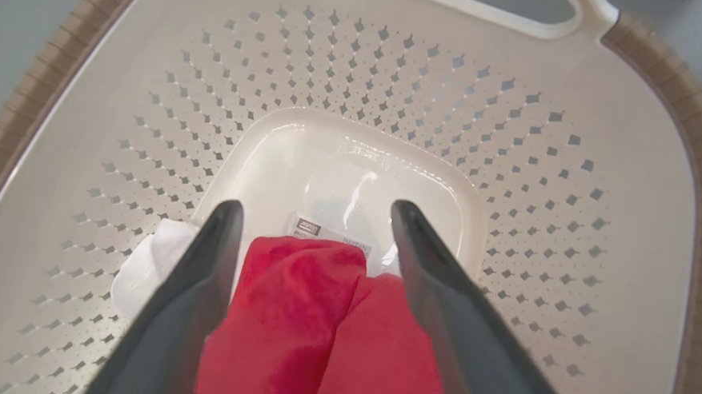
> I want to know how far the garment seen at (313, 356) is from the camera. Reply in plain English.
The distance between the lens and the garment seen at (313, 356) is 17.2 centimetres.
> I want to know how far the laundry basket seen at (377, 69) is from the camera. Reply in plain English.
The distance between the lens and the laundry basket seen at (377, 69) is 20.4 centimetres.
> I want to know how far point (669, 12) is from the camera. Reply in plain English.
The distance between the lens and point (669, 12) is 31.9 centimetres.
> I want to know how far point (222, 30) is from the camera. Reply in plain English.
The distance between the lens and point (222, 30) is 18.0 centimetres.
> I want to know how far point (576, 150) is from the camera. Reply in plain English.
The distance between the lens and point (576, 150) is 17.1 centimetres.
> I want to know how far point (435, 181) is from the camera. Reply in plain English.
The distance between the lens and point (435, 181) is 26.3 centimetres.
